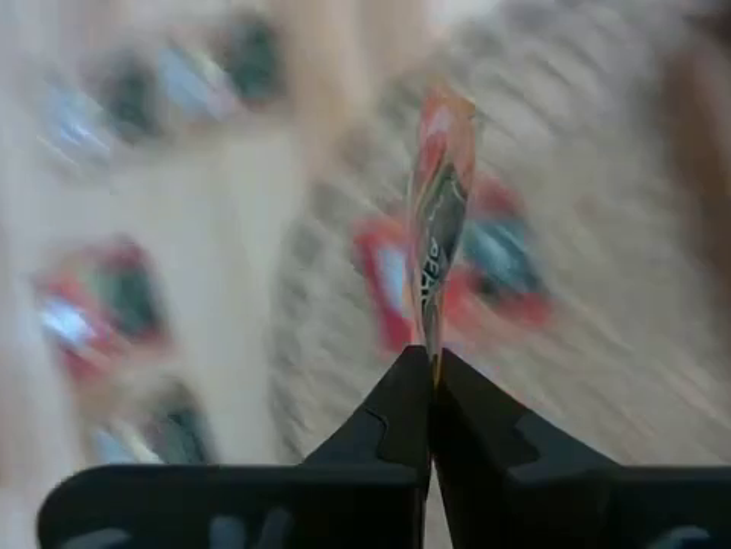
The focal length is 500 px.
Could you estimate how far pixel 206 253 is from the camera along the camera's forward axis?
0.274 m

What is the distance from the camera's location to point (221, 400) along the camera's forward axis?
26.9 cm

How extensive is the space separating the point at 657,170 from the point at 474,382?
0.574 feet

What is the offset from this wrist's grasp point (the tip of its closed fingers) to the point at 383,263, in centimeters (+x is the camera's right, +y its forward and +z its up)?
(-0.5, 13.0, 2.5)

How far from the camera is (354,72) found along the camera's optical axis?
0.253 meters

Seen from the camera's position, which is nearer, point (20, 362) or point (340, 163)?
point (340, 163)

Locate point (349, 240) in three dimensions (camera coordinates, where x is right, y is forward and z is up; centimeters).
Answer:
(-0.8, 24.5, 1.7)

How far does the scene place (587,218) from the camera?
0.708 ft

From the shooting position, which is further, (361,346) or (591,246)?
(361,346)

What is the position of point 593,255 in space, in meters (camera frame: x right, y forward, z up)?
(0.100, 0.214, 0.008)

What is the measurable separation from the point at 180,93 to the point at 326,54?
86 mm

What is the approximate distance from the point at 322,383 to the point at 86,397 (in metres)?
0.151

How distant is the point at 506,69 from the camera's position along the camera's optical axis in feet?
0.746

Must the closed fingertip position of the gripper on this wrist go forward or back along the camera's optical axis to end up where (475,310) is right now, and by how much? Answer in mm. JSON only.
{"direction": "forward", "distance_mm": 116}

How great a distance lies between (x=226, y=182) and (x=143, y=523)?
251mm

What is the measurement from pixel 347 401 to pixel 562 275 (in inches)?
4.63

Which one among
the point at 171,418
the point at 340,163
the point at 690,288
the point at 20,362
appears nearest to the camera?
the point at 690,288

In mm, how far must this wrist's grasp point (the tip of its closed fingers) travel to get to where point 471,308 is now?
121

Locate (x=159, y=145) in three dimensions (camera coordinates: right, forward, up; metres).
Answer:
(-0.117, 0.283, 0.073)

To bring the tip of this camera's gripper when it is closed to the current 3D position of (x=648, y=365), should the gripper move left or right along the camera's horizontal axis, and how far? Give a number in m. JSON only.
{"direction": "right", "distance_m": 0.107}

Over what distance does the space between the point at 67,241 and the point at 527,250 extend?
0.264 m

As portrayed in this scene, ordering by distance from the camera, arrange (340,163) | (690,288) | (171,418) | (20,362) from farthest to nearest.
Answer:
1. (20,362)
2. (171,418)
3. (340,163)
4. (690,288)

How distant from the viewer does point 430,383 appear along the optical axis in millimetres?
85

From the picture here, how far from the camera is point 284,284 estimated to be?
0.849 feet

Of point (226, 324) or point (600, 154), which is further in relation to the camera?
point (226, 324)

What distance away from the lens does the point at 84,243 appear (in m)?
0.297

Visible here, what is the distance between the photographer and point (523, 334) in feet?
0.722
